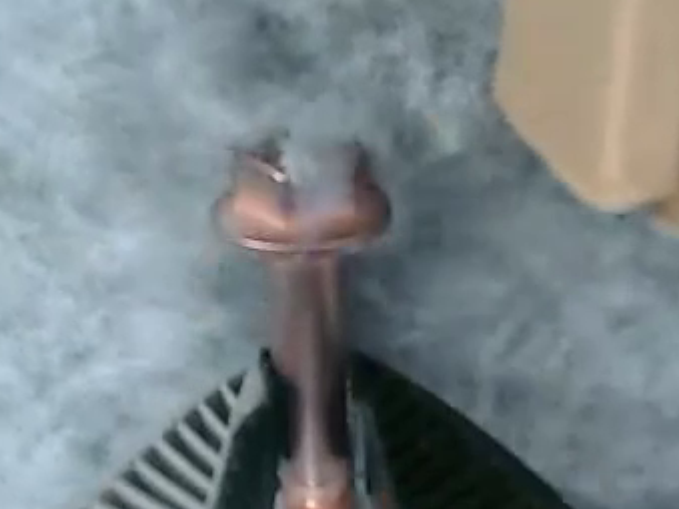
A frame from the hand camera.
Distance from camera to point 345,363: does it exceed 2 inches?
Yes.
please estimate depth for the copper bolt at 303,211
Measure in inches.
~4 inches.
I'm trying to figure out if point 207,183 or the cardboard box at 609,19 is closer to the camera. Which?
The cardboard box at 609,19.
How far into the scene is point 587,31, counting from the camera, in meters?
~0.07 meters.
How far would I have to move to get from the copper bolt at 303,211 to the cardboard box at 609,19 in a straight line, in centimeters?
~5 centimeters.
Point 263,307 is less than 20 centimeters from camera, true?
Yes.
